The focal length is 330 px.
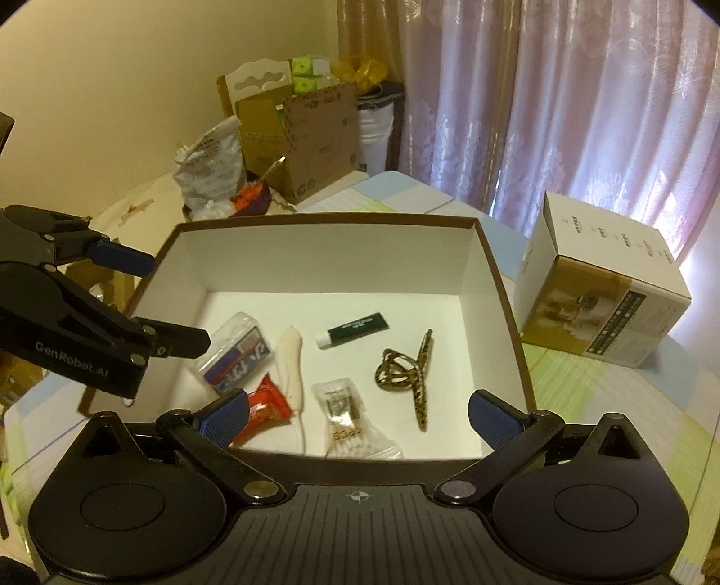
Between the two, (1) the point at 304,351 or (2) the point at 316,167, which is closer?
(1) the point at 304,351

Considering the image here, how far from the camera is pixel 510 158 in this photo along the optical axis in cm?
113.8

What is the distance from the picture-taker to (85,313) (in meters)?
0.11

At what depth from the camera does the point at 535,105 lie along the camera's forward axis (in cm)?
93.5

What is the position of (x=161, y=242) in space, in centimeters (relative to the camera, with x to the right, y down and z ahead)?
(-65.6, -23.5, 99.9)

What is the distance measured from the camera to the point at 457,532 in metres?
0.04

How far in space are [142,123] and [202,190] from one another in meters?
0.65

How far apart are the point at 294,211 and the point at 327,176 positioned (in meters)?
0.28

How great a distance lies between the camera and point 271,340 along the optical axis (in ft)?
1.23

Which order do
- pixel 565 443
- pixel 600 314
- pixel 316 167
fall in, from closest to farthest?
pixel 565 443
pixel 600 314
pixel 316 167

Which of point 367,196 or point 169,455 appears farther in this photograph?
point 367,196

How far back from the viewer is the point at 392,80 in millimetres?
1278

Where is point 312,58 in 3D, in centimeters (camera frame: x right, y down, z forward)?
(-15.6, -97.7, 101.8)

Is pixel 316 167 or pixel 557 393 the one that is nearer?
pixel 557 393

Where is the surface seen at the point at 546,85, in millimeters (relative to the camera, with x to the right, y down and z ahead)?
(705, -817, 855)

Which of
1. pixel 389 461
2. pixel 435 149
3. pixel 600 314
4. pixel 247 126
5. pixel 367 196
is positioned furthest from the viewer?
pixel 435 149

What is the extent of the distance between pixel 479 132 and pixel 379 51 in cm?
67.8

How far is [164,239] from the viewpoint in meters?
1.01

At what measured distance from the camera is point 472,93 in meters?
1.05

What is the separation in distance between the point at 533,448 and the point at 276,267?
362 mm

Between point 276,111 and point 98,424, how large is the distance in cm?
109.0

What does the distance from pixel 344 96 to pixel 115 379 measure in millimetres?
1266

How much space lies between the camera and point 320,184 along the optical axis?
3.941 ft
